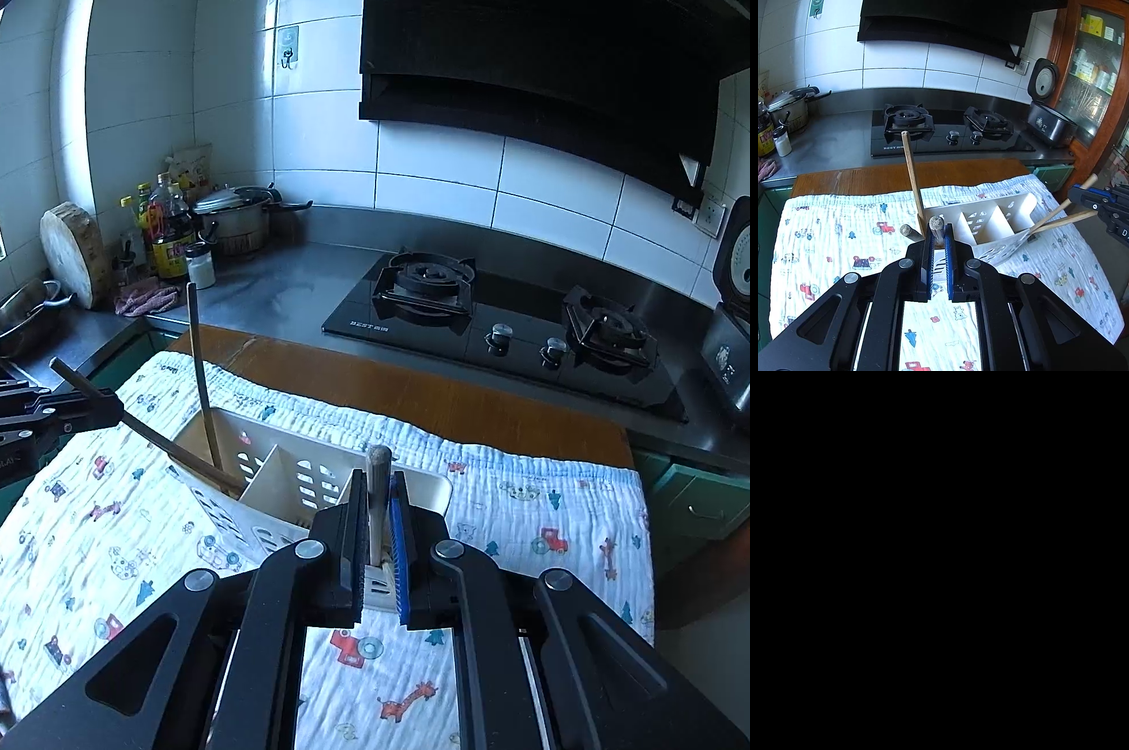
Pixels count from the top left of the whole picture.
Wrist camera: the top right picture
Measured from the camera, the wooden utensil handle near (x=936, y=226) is 111 millimetres away.
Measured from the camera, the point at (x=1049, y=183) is 869 millimetres away.
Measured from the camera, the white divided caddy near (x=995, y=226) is 268 millimetres away.
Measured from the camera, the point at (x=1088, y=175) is 814 millimetres away.
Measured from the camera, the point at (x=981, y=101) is 993 millimetres away.
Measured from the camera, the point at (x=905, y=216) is 371 millimetres away.
